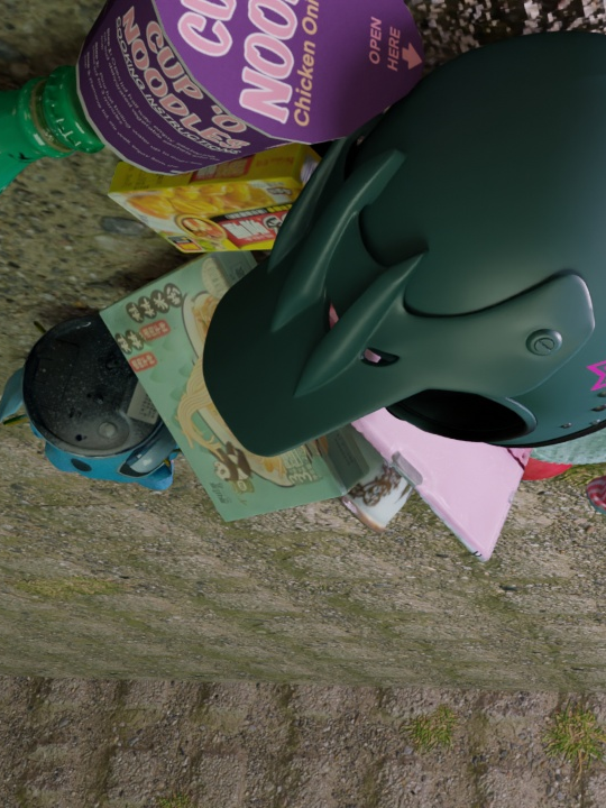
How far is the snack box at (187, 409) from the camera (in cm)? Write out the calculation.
Edge pixels: (168, 272), (310, 503)
True size ≈ 20.0 cm
Size in the image = √((310 − 168)² + (503 − 272)²) = 271 px
Focal length ≈ 1030 px
Distance from the camera = focal length × true size ÷ size in the image = 1030 × 20.0 ÷ 271 = 76.0 cm
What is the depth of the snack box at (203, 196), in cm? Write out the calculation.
Edge pixels: (107, 195), (311, 173)
True size ≈ 12.4 cm
Size in the image = √((311 − 107)² + (195 − 173)²) = 205 px
Distance from the camera = focal length × true size ÷ size in the image = 1030 × 12.4 ÷ 205 = 62.3 cm
